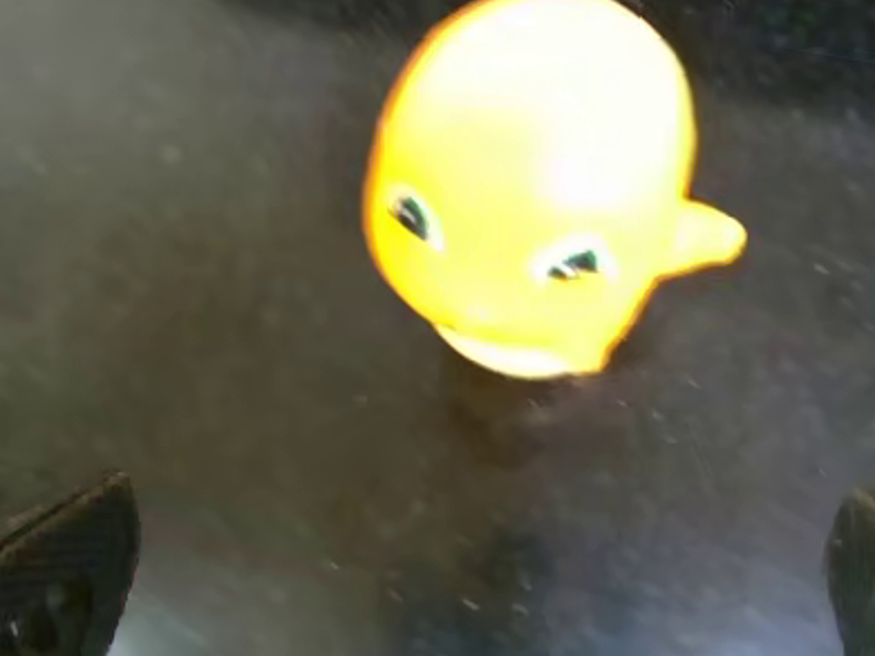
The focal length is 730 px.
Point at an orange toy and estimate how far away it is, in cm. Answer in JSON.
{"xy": [533, 220], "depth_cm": 11.9}
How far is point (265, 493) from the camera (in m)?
0.239
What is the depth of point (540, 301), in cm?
12.5
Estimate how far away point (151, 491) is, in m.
0.242
